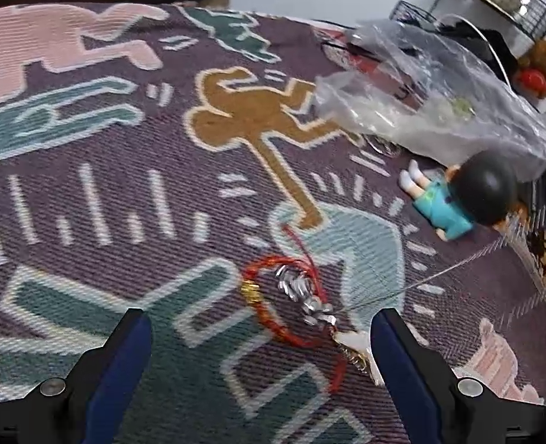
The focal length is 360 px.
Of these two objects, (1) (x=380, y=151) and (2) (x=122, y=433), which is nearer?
(2) (x=122, y=433)

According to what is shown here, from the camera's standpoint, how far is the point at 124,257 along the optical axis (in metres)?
0.186

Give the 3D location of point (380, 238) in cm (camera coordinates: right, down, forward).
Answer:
(8.2, 1.3, 27.2)

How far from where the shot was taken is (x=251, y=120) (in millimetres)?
300

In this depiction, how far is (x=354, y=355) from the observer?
7.97 inches

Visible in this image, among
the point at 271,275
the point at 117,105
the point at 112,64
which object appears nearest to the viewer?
the point at 271,275

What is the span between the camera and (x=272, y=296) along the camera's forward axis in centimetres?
20.7

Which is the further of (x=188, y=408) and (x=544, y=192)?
(x=544, y=192)

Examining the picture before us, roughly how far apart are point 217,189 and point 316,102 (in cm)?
14.3

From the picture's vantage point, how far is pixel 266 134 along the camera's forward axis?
297 millimetres

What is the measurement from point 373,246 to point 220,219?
11.6 centimetres

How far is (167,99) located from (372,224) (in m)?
0.193

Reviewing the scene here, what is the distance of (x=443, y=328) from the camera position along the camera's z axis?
0.238m

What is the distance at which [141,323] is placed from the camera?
0.104 meters

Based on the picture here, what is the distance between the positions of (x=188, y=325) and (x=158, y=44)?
28.9cm

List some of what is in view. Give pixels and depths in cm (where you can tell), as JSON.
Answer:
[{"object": "red cord bracelet", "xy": [283, 299]}, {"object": "small doll", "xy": [464, 196], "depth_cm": 27.2}, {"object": "crumpled clear plastic bag", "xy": [428, 101]}]

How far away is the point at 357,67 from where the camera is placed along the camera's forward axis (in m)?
0.467

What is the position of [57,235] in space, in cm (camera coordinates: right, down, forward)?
(-11.9, 0.8, 17.6)
